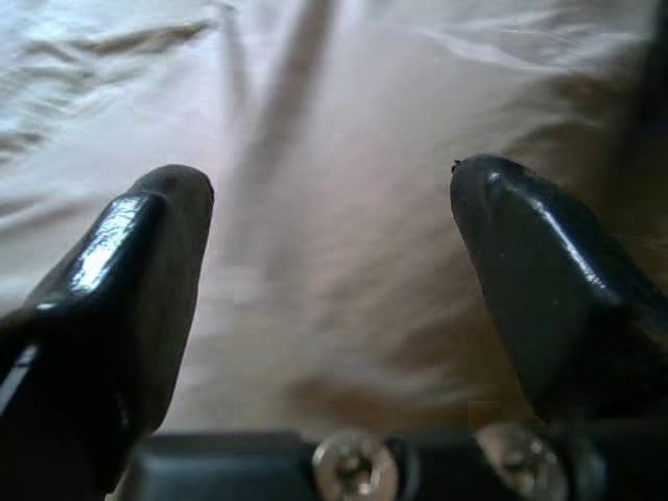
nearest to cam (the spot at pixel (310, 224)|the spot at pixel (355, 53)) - the spot at pixel (310, 224)
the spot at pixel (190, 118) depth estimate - 26.0 cm
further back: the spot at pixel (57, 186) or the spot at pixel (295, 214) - the spot at pixel (57, 186)
